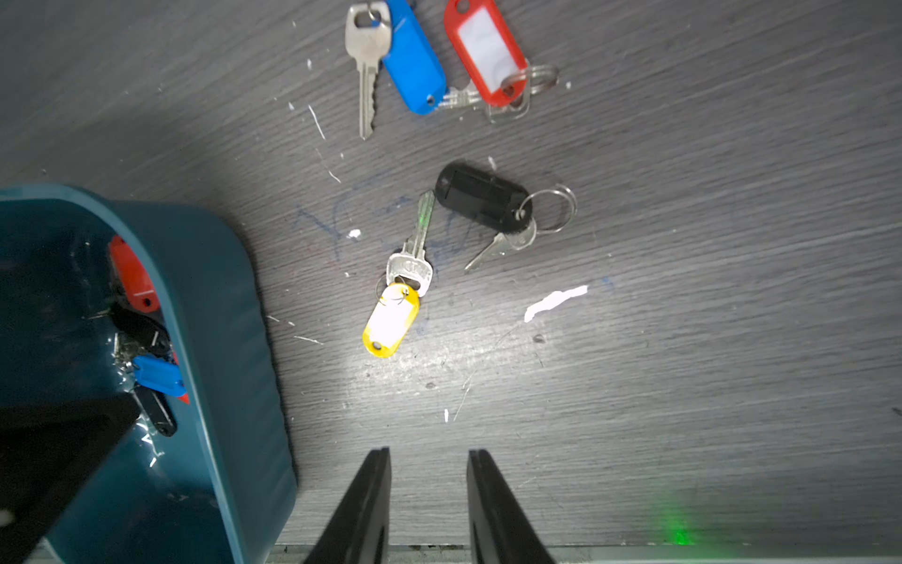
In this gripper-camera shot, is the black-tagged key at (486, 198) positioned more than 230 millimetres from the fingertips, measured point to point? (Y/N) N
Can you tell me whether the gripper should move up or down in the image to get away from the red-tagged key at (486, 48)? down
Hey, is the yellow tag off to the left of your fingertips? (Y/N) Y
